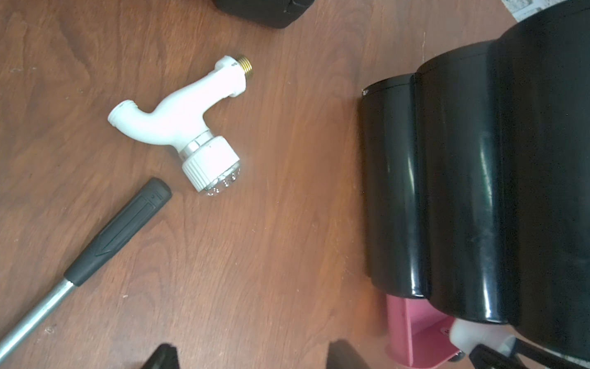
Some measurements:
[request] checking depth order, the spot at pixel (431, 170) or the spot at pixel (35, 259) nearer the camera?
[reply] spot at pixel (35, 259)
[request] Depth reading at the spot at pixel (417, 242) (centimeters)? Just the number.
[reply] 26.1
[request] distance camera the spot at pixel (83, 92)
In centimeters, please. Just the number.
[reply] 16.5
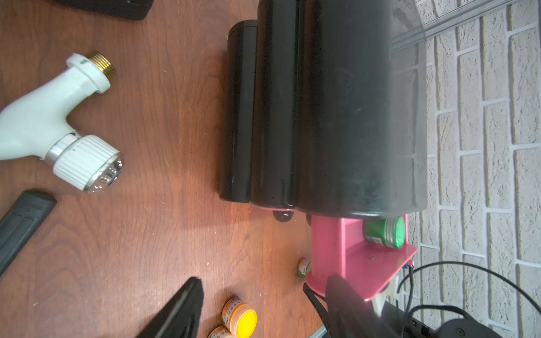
[request] checking depth order, the spot at pixel (255, 100) or the spot at pixel (343, 212) nearer the camera?
[reply] spot at pixel (343, 212)
[request] Depth reading at the spot at pixel (277, 197) (centimeters)? Just the number.
[reply] 16.3
[request] distance camera the spot at pixel (195, 43)
In centimeters, please. Just the number.
[reply] 22.7
